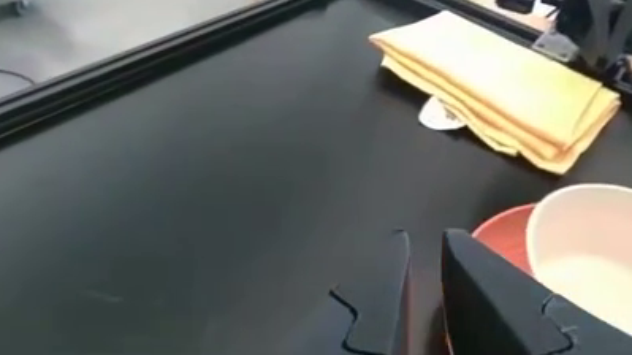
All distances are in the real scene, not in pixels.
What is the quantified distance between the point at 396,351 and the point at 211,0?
8.656ft

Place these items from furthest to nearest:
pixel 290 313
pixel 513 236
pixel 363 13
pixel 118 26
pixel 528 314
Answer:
1. pixel 118 26
2. pixel 363 13
3. pixel 513 236
4. pixel 290 313
5. pixel 528 314

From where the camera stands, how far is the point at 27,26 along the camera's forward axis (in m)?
2.145

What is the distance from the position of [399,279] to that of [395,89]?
0.484 metres

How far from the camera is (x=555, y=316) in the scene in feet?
0.211

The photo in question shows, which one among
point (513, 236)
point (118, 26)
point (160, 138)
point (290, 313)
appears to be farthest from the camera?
point (118, 26)

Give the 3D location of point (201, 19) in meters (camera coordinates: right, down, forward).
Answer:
(-0.501, -0.706, 2.360)

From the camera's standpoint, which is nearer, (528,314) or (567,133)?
(528,314)

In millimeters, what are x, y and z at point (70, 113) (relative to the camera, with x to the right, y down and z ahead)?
(-205, -55, 462)

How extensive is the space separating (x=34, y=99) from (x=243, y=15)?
245mm

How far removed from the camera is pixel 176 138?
45.1cm

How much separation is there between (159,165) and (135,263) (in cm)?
9.7

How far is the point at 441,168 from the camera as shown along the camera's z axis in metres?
0.457

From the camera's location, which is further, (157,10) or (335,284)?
(157,10)

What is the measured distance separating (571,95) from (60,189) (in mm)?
499

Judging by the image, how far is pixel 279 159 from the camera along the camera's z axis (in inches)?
17.55

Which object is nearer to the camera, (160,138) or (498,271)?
(498,271)

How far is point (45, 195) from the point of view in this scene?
1.282 feet

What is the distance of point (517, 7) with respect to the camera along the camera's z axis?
0.417 m

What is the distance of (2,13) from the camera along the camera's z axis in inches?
86.13

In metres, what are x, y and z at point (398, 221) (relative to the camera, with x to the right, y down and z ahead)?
(0.066, 0.035, 0.404)

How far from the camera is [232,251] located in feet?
1.210

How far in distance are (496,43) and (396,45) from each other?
5.94 inches
